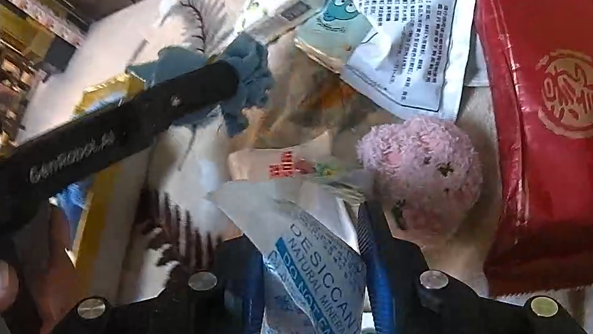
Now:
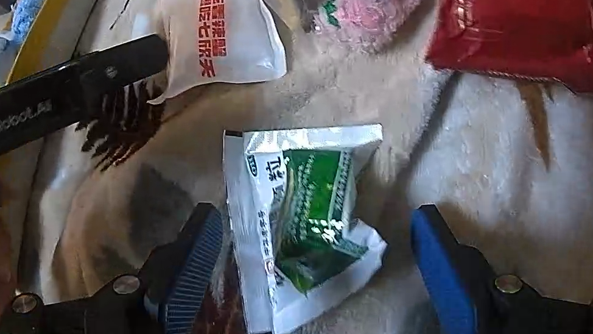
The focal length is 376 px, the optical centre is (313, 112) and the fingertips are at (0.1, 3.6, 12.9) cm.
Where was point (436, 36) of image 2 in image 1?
[494, 248]
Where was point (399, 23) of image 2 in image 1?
[460, 223]
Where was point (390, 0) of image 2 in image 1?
[453, 204]
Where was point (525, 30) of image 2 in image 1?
[576, 231]
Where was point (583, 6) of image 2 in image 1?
out of view
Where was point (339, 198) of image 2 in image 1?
out of view
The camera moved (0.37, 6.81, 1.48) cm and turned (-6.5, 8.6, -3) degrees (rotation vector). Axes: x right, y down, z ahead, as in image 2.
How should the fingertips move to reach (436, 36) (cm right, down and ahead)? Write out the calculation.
In image 1: (494, 248)
Lens distortion: too large to triangulate
Depth: about 12.8 cm
Right of the camera: about 4.4 cm
Down from the camera: about -2.7 cm
From the fingertips = (right, down, depth) - fingertips = (4.4, -2.7, 12.8) - (0.1, 3.6, 12.9) = (4.3, -6.3, -0.1) cm
Would closing now pinch that exact spot? no
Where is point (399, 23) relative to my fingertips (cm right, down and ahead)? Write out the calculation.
In image 1: (460, 223)
Lens distortion: too large to triangulate
Depth: about 14.5 cm
Right of the camera: about 3.5 cm
Down from the camera: about -3.6 cm
From the fingertips = (right, down, depth) - fingertips = (3.5, -3.6, 14.5) - (0.1, 3.6, 12.9) = (3.4, -7.2, 1.6) cm
Would closing now pinch that exact spot? no
